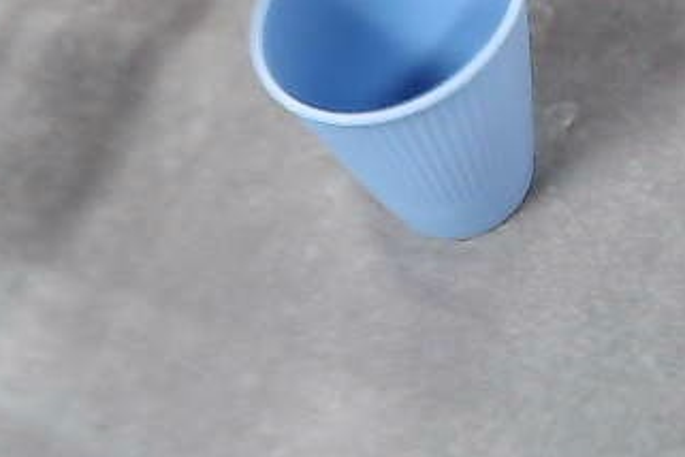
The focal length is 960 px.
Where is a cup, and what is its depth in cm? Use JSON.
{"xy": [404, 52], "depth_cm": 35.1}
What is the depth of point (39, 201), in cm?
46.3
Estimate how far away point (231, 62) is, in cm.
44.2
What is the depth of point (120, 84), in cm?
46.7
